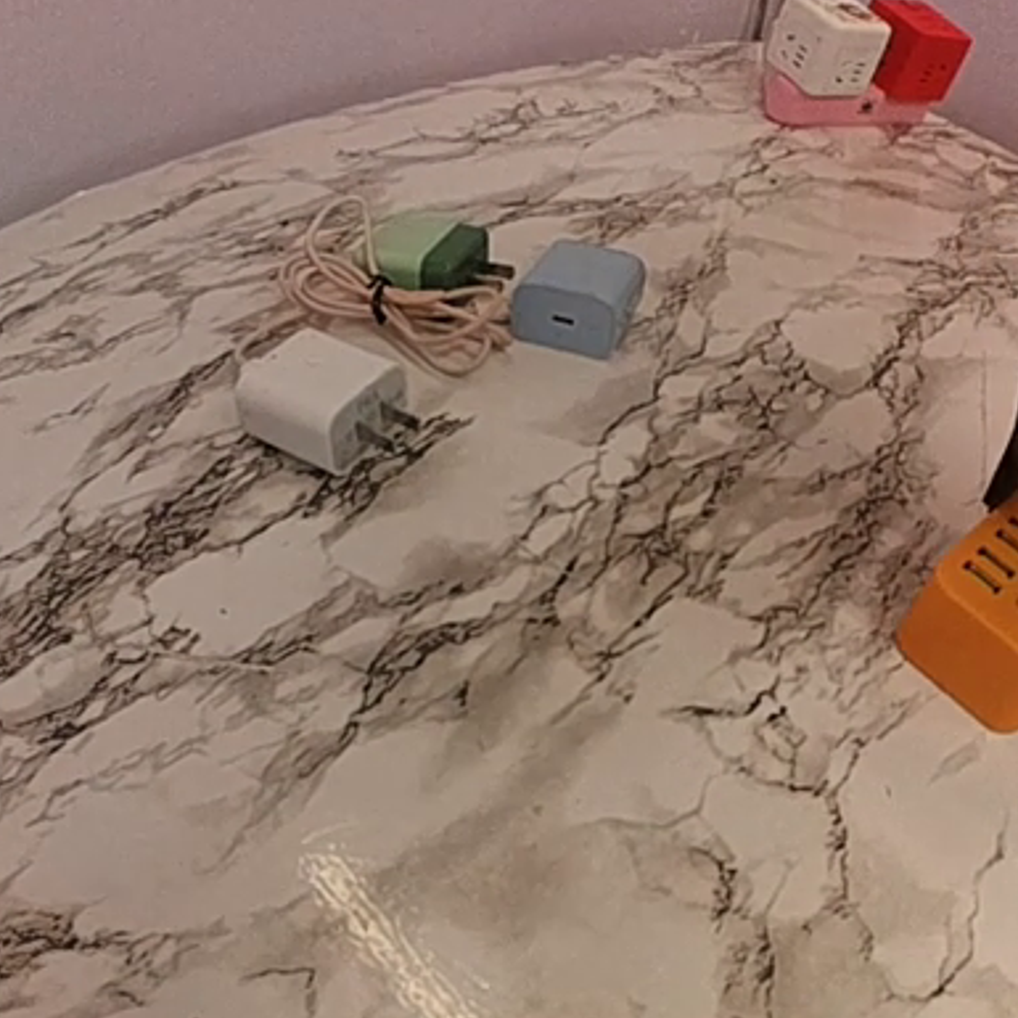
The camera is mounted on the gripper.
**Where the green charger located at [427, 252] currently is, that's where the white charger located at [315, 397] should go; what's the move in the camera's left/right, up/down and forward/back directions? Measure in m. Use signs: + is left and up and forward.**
-0.021, 0.075, 0.061

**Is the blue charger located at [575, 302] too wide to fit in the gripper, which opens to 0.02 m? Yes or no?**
Yes.

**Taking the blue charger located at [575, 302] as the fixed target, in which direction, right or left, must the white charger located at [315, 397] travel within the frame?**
right

